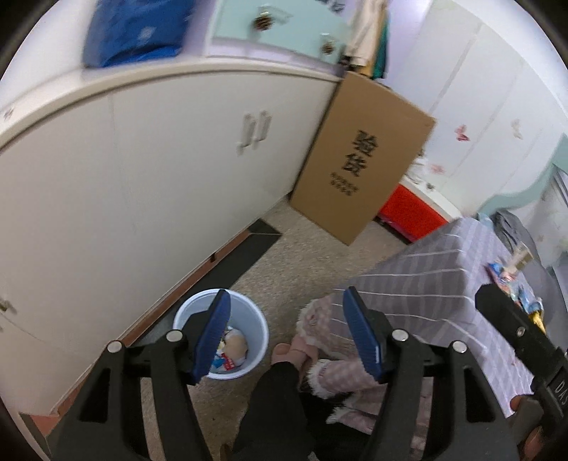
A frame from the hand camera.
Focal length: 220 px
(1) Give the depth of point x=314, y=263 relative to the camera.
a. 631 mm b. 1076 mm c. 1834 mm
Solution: b
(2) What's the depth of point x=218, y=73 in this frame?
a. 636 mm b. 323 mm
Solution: b
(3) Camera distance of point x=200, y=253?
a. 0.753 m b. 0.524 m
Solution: a
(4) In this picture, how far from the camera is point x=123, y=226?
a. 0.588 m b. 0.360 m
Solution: b
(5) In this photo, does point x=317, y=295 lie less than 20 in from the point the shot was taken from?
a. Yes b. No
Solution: b
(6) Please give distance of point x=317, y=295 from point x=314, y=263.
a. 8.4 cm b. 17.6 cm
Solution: b
